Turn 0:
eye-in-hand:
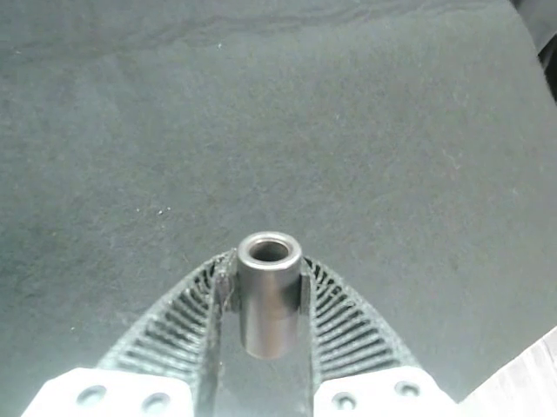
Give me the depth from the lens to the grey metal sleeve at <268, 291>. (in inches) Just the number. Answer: 4.7
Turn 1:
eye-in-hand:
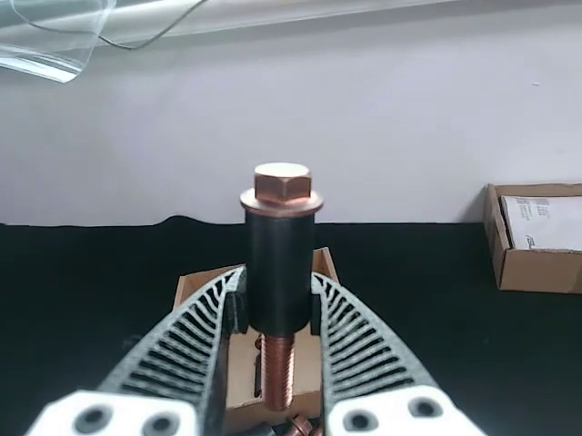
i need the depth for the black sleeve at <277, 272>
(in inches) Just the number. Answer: 4.6
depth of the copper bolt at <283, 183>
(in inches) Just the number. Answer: 4.3
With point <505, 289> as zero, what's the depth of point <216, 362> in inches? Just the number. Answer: -11.3
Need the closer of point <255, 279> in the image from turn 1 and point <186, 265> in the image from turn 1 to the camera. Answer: point <255, 279> in the image from turn 1
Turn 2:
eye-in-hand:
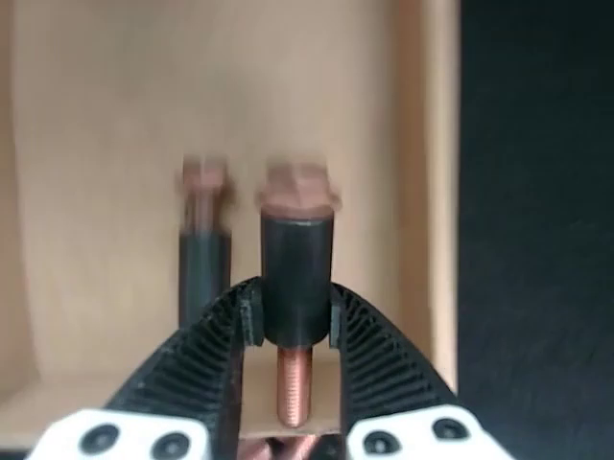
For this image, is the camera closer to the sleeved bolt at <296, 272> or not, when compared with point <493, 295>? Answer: yes
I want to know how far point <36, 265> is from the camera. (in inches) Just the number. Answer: 7.3
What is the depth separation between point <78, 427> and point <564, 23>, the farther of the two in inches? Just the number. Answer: 3.5
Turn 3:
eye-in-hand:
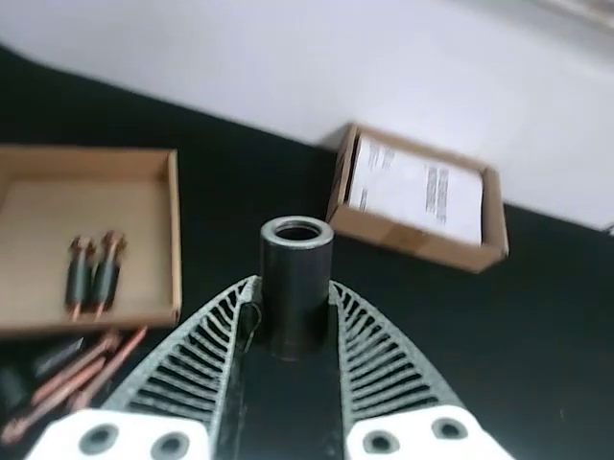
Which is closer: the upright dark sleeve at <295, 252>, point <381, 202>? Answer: upright dark sleeve at <295, 252>
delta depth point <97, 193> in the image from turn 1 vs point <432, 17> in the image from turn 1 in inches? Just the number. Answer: 8.2
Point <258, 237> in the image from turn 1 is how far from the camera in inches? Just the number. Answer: 4.5
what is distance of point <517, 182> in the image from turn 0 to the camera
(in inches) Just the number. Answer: 13.2
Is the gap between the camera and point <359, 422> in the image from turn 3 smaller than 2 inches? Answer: no
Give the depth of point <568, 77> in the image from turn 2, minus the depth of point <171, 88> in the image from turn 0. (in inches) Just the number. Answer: -3.0
